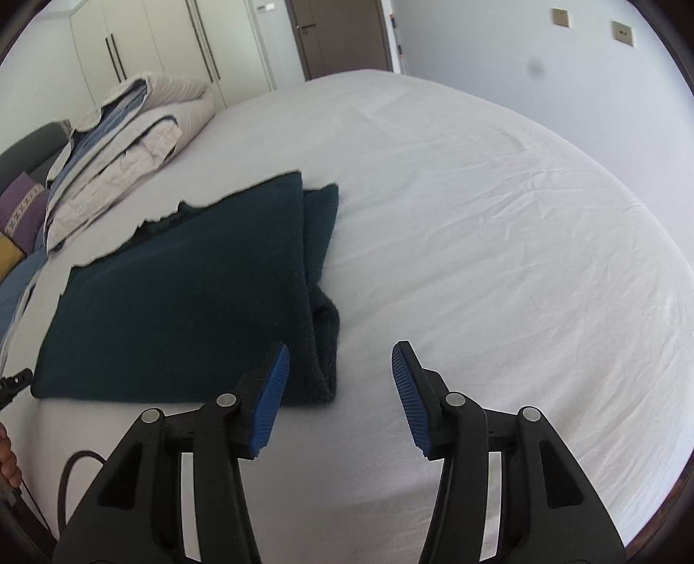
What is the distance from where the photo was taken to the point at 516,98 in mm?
1033

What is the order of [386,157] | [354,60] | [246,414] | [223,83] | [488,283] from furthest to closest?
[354,60], [223,83], [386,157], [488,283], [246,414]

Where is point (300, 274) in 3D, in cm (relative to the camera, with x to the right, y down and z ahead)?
(-2.9, 0.0, 16.9)

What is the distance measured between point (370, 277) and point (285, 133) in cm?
39.7

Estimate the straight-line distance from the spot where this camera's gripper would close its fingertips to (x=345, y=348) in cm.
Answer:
2.6

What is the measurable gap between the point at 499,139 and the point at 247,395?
1.247ft

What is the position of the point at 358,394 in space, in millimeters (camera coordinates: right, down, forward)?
(6, 65, 134)

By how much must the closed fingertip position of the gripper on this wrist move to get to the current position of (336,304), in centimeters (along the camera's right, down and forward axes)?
(-0.7, -1.7, 4.7)

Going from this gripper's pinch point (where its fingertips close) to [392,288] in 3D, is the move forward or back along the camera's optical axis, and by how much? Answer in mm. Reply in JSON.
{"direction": "forward", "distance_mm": 48}

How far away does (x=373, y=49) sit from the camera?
2.006 meters

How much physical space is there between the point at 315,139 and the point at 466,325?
1.173 feet

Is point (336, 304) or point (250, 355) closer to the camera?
point (250, 355)

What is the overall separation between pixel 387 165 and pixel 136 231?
36.9cm

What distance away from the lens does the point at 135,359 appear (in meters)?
0.149

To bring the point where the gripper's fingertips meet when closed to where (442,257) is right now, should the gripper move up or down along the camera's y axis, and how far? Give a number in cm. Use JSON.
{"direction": "up", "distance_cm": 4.9}

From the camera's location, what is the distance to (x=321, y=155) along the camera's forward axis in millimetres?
332

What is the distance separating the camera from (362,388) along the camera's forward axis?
0.136 metres

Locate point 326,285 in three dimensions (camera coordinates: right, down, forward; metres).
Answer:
(-0.014, 0.007, 0.189)

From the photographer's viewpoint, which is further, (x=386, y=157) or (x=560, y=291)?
(x=386, y=157)

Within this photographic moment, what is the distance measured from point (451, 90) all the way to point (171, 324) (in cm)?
69.3

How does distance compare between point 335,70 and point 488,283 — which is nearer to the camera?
point 488,283

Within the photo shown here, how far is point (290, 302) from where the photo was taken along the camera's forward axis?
15.7 centimetres

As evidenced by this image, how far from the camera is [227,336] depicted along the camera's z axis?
5.96 inches

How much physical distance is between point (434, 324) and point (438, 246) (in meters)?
0.070

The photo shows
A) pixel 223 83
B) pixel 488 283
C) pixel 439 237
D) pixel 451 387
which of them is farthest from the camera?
pixel 223 83

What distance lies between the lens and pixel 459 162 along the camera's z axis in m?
0.262

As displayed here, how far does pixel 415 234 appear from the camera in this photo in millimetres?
209
